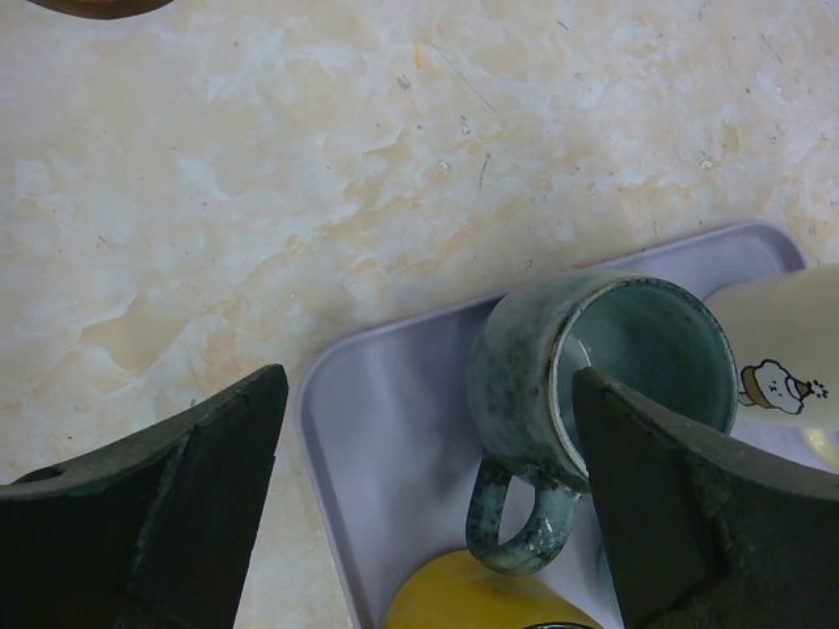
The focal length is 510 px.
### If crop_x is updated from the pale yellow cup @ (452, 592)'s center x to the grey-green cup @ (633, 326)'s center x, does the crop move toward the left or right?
right

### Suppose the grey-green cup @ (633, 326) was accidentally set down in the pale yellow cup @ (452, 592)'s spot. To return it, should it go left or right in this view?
right

